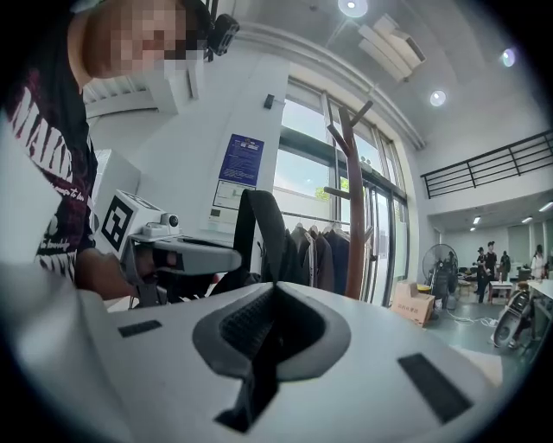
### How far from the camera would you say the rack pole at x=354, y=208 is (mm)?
Looks like 256 millimeters.

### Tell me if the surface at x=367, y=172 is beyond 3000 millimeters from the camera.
no

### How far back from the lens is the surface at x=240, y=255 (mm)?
Looks like 154 millimeters.

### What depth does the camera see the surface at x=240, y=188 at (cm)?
Depth: 96 centimeters.

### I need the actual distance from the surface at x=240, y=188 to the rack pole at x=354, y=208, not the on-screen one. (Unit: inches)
I'd say 34 inches.

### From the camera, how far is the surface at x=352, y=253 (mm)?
Maybe 238 millimeters.

